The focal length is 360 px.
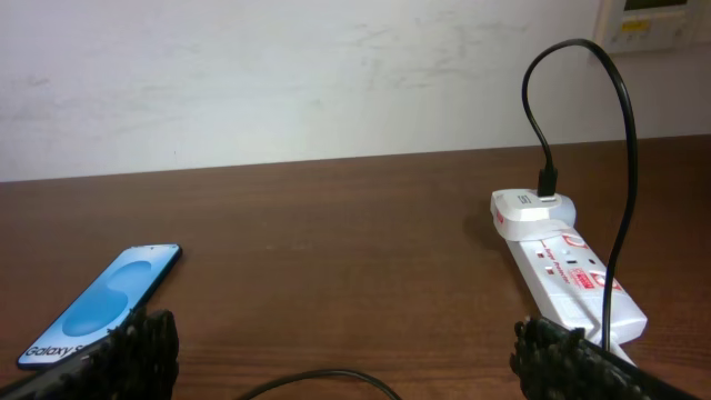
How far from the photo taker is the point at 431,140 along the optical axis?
2.024ft

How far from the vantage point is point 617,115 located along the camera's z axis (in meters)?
0.586

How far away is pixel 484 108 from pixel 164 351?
59.5 centimetres

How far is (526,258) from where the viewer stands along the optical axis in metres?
0.331

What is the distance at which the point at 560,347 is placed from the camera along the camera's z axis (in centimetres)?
7.9

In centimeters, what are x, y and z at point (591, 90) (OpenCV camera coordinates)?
(38.1, -17.2, 56.9)

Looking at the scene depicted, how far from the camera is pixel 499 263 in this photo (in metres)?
0.363

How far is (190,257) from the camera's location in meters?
0.421

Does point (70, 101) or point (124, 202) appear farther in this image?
point (70, 101)

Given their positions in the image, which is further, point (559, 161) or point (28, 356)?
point (559, 161)

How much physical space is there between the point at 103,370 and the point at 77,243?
0.509 metres

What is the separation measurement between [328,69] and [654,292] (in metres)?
0.488

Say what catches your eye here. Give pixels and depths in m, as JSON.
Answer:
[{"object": "white adapter block", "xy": [534, 208], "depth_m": 0.341}]

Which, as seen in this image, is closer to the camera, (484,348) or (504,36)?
(484,348)

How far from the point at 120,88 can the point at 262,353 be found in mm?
529

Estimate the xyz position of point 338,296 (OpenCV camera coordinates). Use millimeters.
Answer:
(-13, 93, 344)

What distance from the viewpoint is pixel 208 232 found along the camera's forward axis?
0.463 meters

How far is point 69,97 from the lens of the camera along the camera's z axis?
1.973 ft
